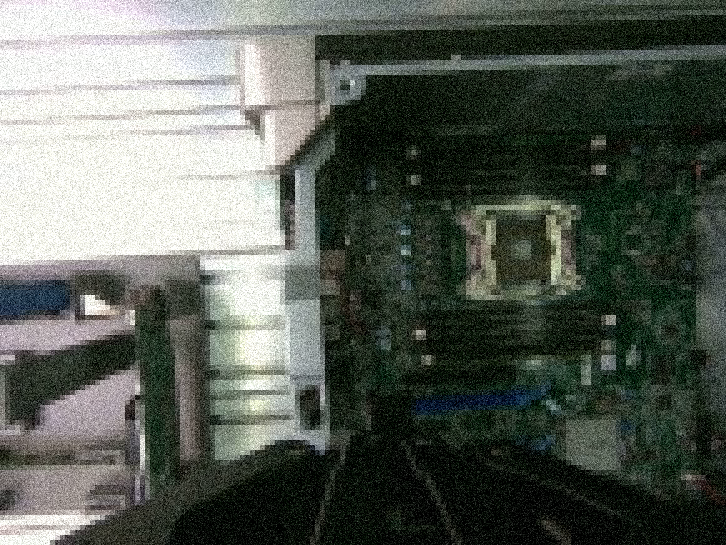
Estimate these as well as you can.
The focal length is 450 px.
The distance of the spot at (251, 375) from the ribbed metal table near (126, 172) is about 197 millimetres.
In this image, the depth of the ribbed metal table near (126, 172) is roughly 366 millimetres.
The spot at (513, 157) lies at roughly 348 millimetres from the camera.
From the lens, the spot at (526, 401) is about 354 millimetres away.
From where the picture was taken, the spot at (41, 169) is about 367 millimetres away.
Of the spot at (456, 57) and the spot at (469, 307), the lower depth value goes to the spot at (456, 57).
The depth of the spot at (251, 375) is 371 millimetres.
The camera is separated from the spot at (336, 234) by 349 millimetres.
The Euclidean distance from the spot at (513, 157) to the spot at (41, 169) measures 385 millimetres.
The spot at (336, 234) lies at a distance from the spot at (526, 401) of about 201 millimetres.
